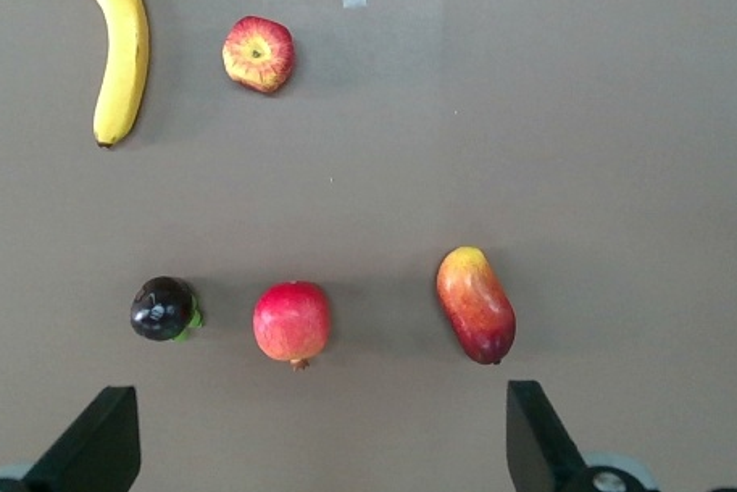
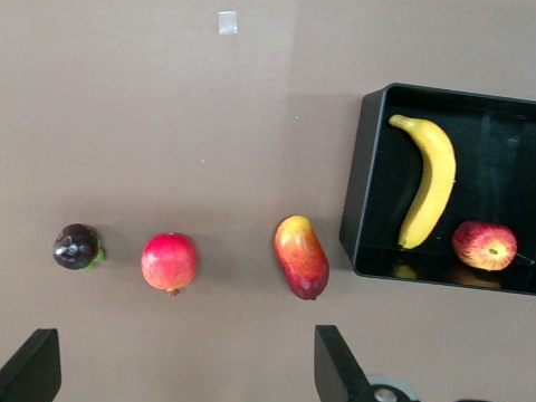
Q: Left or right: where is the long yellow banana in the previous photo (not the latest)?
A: left
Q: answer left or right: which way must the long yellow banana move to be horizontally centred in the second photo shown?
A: left
